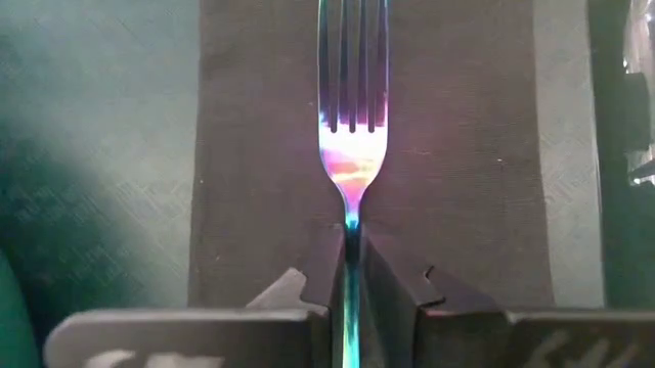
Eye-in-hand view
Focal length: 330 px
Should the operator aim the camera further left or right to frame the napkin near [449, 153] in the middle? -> Right
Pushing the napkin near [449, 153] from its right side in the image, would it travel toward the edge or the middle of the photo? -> The middle
